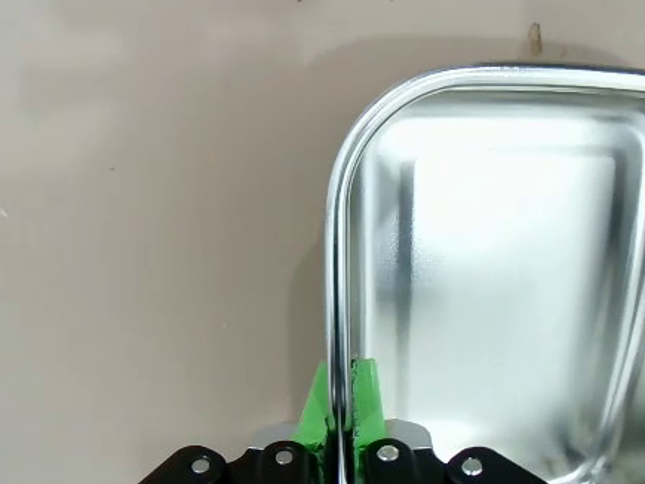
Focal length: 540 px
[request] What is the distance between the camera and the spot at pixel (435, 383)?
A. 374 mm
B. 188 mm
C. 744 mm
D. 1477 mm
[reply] B
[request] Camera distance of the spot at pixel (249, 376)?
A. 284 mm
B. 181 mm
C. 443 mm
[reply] B
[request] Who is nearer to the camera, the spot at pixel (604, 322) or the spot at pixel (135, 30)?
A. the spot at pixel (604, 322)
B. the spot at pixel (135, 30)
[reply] B
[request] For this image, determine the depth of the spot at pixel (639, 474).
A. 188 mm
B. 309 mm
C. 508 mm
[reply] A
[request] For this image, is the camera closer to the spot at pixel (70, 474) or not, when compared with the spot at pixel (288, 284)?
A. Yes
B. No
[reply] B
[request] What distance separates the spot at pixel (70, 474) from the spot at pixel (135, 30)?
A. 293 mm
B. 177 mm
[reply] B
